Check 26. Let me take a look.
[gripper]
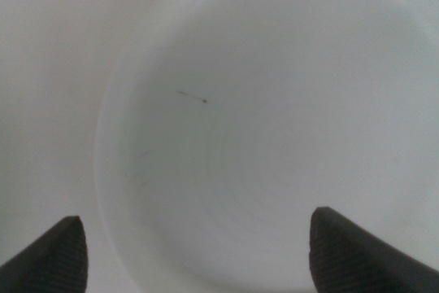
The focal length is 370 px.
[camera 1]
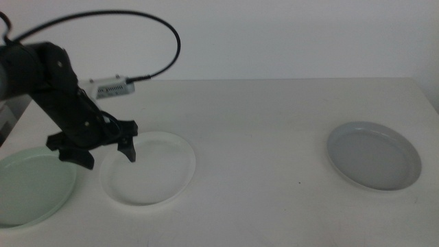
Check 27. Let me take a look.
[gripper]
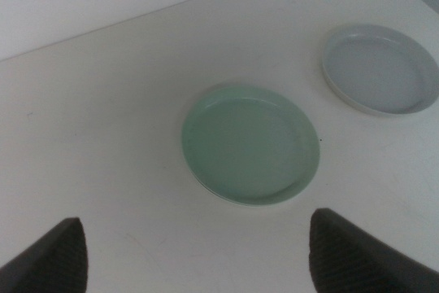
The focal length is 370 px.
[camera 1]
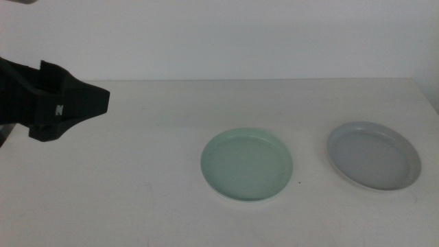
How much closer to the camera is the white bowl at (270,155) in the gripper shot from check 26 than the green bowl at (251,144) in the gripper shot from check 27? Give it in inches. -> 13.7 inches.
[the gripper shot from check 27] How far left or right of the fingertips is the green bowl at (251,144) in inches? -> 3.4 inches right.
